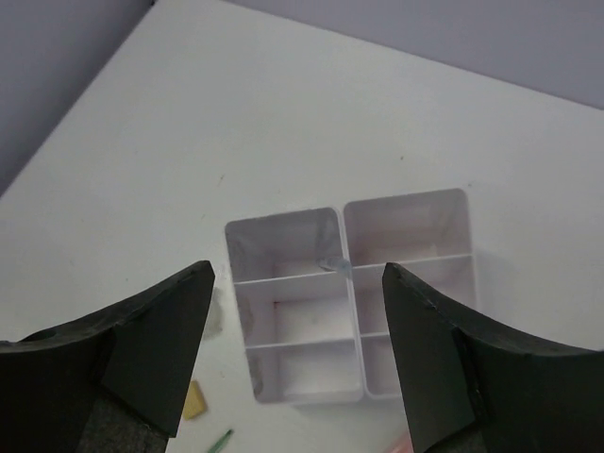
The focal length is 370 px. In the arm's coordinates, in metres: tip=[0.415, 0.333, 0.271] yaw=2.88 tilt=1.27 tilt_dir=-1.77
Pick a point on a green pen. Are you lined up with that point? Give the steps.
Green pen: at (227, 436)
Going straight down, the gripper lands at: (353, 335)
Error right in the image: about -0.130 m
Error up in the image: about -0.096 m
Image right, in the arm's axes = (cos(yaw), sin(yaw)) = (cos(2.88), sin(2.88)) = (-0.966, 0.259)
Image up, in the arm's axes = (-sin(yaw), cos(yaw)) = (-0.259, -0.966)
Move = error right * image right + error up * image up = -0.130 * (-0.966, 0.259) + (-0.096) * (-0.259, -0.966) = (0.150, 0.059) m
Target = tip + move = (0.415, 0.333) + (0.150, 0.059) = (0.565, 0.392) m
Length of the move = sqrt(0.150^2 + 0.059^2) = 0.161 m
Lined up (within 0.02 m)? 0.161 >= 0.02, so no
